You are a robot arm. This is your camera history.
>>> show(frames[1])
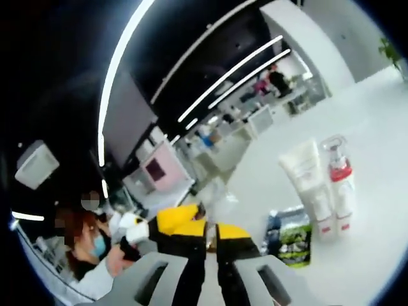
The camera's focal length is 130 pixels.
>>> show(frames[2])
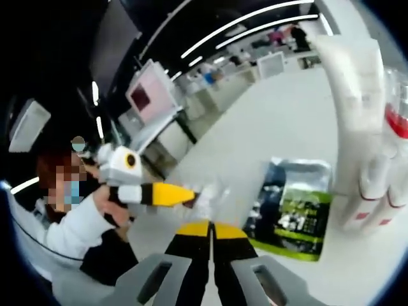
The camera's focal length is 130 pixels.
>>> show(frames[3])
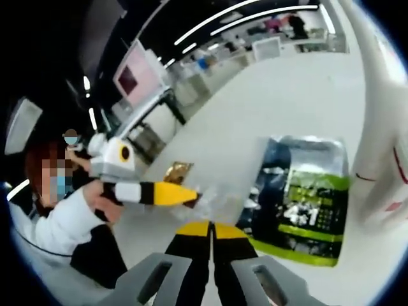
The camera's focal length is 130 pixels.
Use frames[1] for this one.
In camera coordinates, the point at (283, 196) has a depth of 34.4 centimeters.
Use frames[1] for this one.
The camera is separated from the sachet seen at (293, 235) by 21.1 centimeters.
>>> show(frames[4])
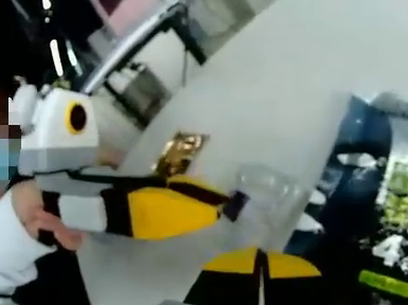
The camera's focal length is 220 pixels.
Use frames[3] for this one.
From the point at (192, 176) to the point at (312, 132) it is 20.9 centimeters.
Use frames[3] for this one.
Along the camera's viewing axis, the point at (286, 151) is 16.1 centimeters out.
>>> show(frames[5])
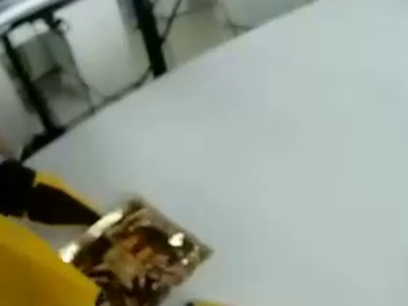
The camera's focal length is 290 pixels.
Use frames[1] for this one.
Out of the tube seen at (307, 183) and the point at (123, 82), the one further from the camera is the point at (123, 82).
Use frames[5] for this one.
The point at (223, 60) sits 32.3 centimeters from the camera.
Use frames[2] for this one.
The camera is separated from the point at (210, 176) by 30.7 centimeters.
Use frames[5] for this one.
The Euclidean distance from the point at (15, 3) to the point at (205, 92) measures 21.1 centimeters.
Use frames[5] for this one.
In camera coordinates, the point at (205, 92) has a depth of 27.0 centimeters.
